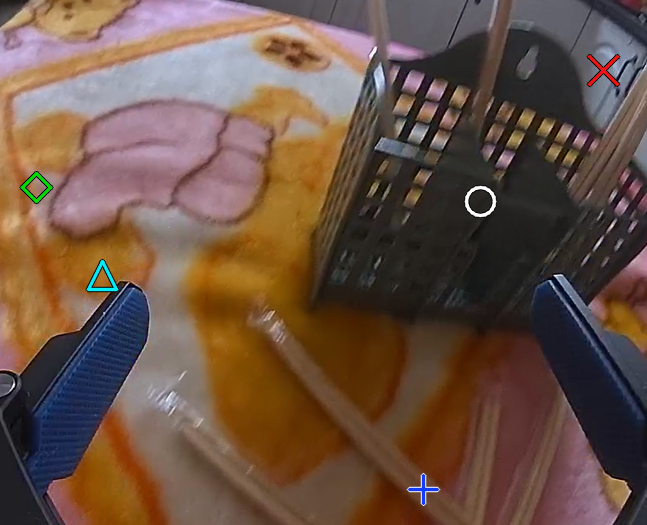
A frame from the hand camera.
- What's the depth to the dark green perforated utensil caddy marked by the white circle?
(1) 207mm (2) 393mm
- (1) 207mm
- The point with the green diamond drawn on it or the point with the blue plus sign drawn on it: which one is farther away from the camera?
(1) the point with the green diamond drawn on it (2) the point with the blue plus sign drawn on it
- (1) the point with the green diamond drawn on it
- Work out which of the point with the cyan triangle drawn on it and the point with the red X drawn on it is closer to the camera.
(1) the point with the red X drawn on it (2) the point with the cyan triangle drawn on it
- (2) the point with the cyan triangle drawn on it
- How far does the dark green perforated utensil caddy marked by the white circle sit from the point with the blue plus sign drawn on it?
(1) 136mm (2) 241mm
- (1) 136mm
